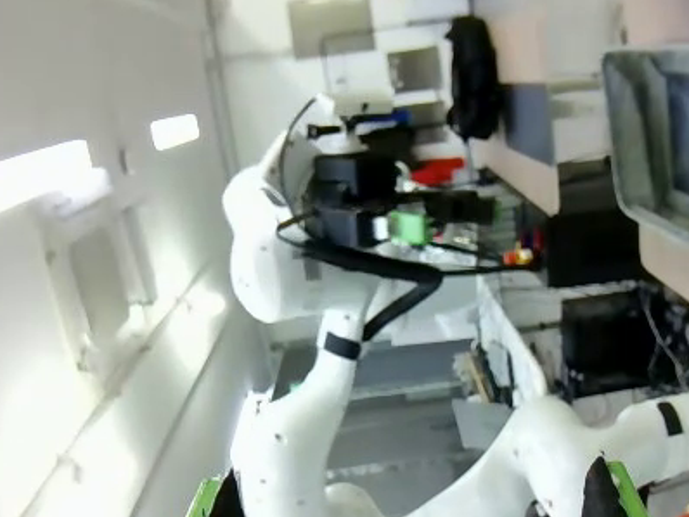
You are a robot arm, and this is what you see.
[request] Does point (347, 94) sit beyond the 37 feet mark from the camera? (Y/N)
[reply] N
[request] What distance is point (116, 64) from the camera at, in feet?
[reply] 11.5
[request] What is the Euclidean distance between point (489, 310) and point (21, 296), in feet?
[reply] 6.4
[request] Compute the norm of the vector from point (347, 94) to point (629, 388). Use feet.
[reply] 12.9
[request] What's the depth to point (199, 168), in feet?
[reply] 15.9
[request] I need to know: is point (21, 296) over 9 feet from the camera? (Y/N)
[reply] N
